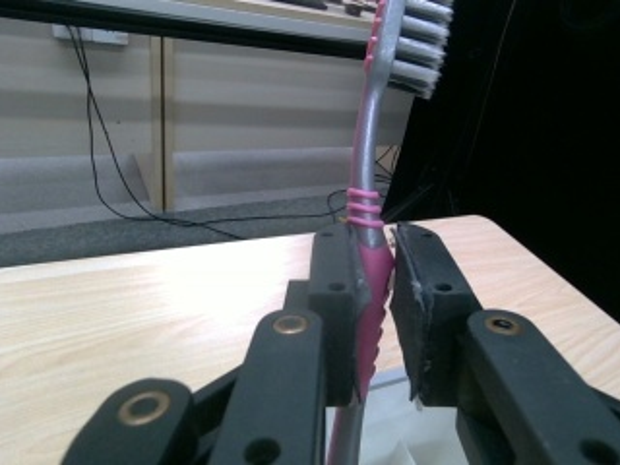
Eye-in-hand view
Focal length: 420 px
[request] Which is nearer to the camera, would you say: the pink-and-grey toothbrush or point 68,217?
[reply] The pink-and-grey toothbrush.
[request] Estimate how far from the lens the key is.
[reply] Not in the image.
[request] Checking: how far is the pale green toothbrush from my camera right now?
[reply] No pale green toothbrush visible.
